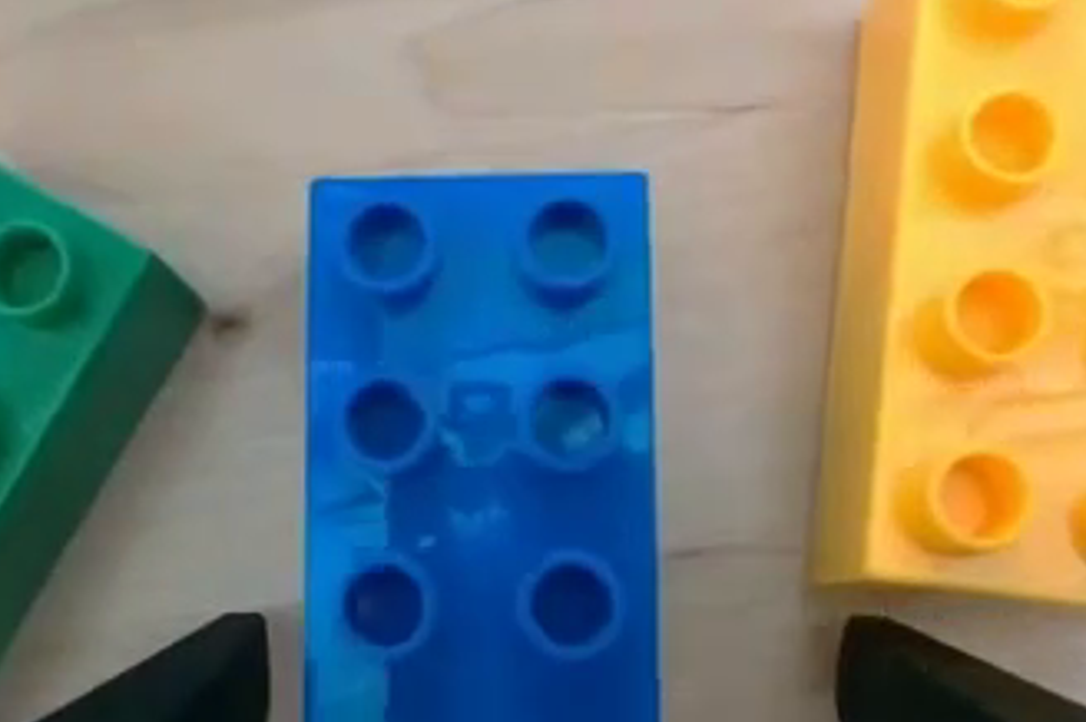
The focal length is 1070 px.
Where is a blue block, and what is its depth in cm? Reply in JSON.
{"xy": [478, 316], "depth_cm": 9.7}
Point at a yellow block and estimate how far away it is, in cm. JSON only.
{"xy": [1044, 296], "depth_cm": 9.4}
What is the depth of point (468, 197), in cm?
9.8
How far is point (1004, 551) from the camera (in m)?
0.095
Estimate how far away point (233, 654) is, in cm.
9.7
